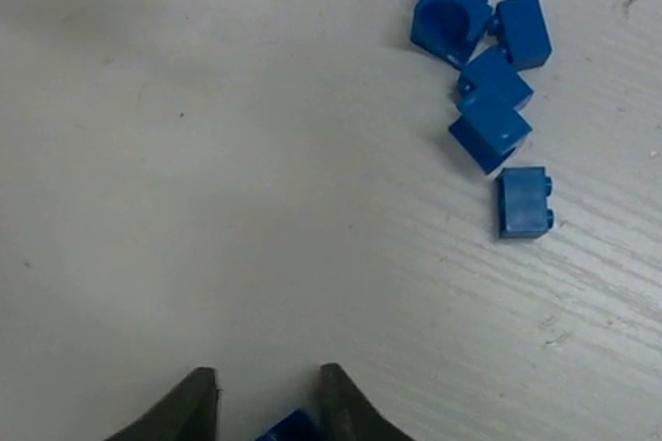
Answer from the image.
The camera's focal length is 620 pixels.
The span of the blue brick @ <523, 185> from edge to edge is one centimetre.
The camera sees the blue brick @ <523, 185> at a depth of fifteen centimetres.
